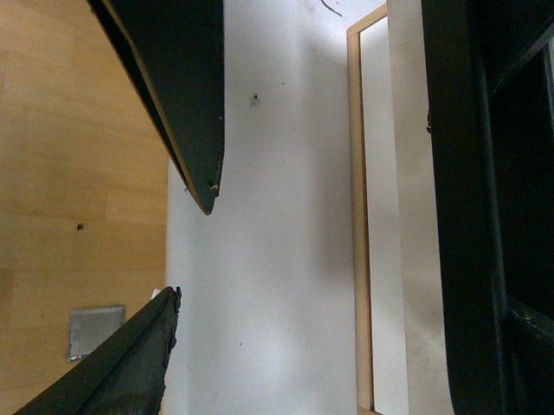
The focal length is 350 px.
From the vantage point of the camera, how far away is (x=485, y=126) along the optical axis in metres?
0.081

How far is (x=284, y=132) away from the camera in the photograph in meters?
0.273

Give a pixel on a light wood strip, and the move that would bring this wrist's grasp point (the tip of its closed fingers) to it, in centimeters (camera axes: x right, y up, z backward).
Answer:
(357, 214), offset (6.3, 2.0, -20.6)

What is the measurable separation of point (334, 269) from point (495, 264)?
21.2cm

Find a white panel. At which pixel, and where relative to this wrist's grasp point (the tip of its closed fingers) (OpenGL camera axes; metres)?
(278, 285), offset (-0.007, -0.031, -0.150)

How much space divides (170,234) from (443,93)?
0.175 meters

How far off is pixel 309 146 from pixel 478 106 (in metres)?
0.209

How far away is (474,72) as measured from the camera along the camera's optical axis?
83 mm

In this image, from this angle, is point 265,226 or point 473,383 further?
point 265,226

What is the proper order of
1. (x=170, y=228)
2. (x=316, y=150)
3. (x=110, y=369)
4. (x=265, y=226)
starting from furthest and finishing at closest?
1. (x=316, y=150)
2. (x=265, y=226)
3. (x=170, y=228)
4. (x=110, y=369)

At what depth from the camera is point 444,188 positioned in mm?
86

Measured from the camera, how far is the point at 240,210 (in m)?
0.241

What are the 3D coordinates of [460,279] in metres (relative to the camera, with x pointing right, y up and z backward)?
(0.044, -0.016, -0.082)

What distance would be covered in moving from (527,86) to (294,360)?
218 mm

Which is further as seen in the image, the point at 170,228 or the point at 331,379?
the point at 331,379

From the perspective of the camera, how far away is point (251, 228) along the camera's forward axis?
0.245 m

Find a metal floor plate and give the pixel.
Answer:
[95, 333]

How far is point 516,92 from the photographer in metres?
0.100

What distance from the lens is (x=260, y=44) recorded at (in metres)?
0.271

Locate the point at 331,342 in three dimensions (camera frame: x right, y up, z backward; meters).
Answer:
(0.043, -0.104, -0.273)
